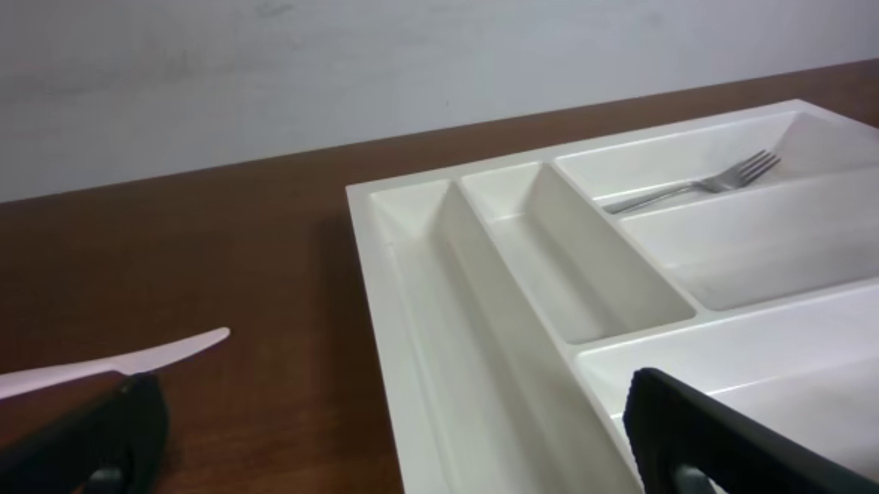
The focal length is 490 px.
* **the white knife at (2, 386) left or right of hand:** Left
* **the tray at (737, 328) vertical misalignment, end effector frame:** 8.9 cm down
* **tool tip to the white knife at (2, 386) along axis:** 18.1 cm
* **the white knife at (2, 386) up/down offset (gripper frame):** 17.8 cm down
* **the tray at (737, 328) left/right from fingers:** 17.9 cm to the right
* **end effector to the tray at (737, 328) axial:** 13.5 cm
